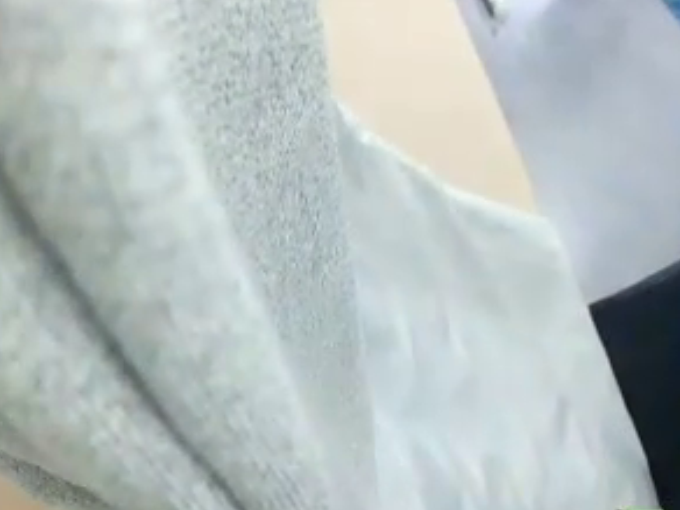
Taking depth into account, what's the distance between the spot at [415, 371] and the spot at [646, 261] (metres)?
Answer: Approximately 1.826 m
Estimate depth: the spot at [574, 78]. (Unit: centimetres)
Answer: Approximately 245.4 cm
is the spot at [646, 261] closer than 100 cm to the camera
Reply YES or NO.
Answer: NO
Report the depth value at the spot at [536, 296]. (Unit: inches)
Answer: Approximately 22.9 in
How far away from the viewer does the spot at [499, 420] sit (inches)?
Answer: Approximately 19.8 in
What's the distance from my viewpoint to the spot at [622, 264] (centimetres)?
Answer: Approximately 210.1 cm
